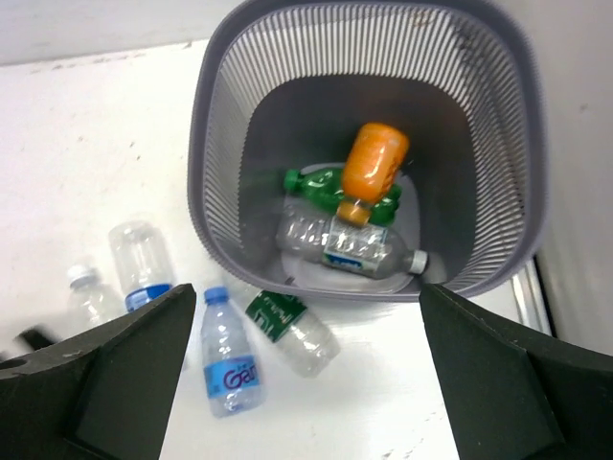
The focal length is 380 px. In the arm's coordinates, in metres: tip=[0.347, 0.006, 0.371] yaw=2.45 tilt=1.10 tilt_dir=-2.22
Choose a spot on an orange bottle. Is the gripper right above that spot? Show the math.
Orange bottle: pixel (374, 163)
Where the gripper would land: (331, 320)
Gap right in the image ≈ 0.059 m
Gap up in the image ≈ 0.173 m
Image right, in the arm's axes = (cos(yaw), sin(yaw)) = (cos(2.45), sin(2.45)) = (-0.770, 0.638)
Image up, in the arm's axes = (-sin(yaw), cos(yaw)) = (-0.638, -0.770)
Move = gap right * image right + gap up * image up = 0.059 * (-0.770, 0.638) + 0.173 * (-0.638, -0.770) = (-0.156, -0.096) m
New position = tip + move = (0.347, 0.006) + (-0.156, -0.096) = (0.191, -0.090) m
Distance to move = sqrt((-0.156)^2 + (-0.096)^2) = 0.183 m
Lined up (within 0.02 m)? 0.183 >= 0.02, so no
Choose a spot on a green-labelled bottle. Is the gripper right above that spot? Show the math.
Green-labelled bottle: pixel (293, 330)
Where the gripper would land: (331, 320)
Gap right in the image ≈ -0.046 m
Gap up in the image ≈ -0.013 m
Image right, in the arm's axes = (cos(yaw), sin(yaw)) = (cos(2.45), sin(2.45)) = (-0.770, 0.638)
Image up, in the arm's axes = (-sin(yaw), cos(yaw)) = (-0.638, -0.770)
Move = gap right * image right + gap up * image up = -0.046 * (-0.770, 0.638) + (-0.013) * (-0.638, -0.770) = (0.044, -0.019) m
New position = tip + move = (0.347, 0.006) + (0.044, -0.019) = (0.391, -0.013) m
Distance to move = sqrt(0.044^2 + (-0.019)^2) = 0.048 m
Lined up (within 0.02 m)? 0.048 >= 0.02, so no
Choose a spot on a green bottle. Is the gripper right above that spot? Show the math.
Green bottle: pixel (327, 183)
Where the gripper would land: (331, 320)
Gap right in the image ≈ 0.000 m
Gap up in the image ≈ 0.175 m
Image right, in the arm's axes = (cos(yaw), sin(yaw)) = (cos(2.45), sin(2.45)) = (-0.770, 0.638)
Image up, in the arm's axes = (-sin(yaw), cos(yaw)) = (-0.638, -0.770)
Move = gap right * image right + gap up * image up = 0.000 * (-0.770, 0.638) + 0.175 * (-0.638, -0.770) = (-0.112, -0.135) m
New position = tip + move = (0.347, 0.006) + (-0.112, -0.135) = (0.235, -0.129) m
Distance to move = sqrt((-0.112)^2 + (-0.135)^2) = 0.175 m
Lined up (within 0.02 m)? 0.175 >= 0.02, so no
